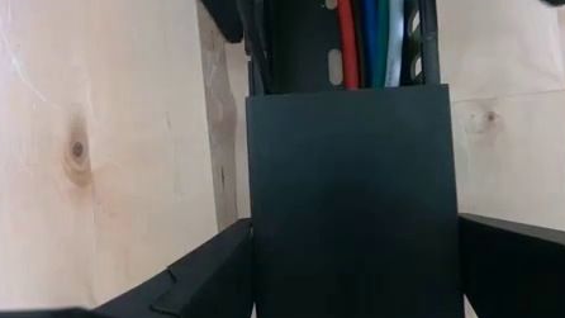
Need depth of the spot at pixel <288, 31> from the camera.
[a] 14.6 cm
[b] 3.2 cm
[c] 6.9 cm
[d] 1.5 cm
a
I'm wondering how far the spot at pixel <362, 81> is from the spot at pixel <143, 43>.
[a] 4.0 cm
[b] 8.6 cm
b
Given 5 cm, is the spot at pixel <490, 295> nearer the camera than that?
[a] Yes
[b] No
b
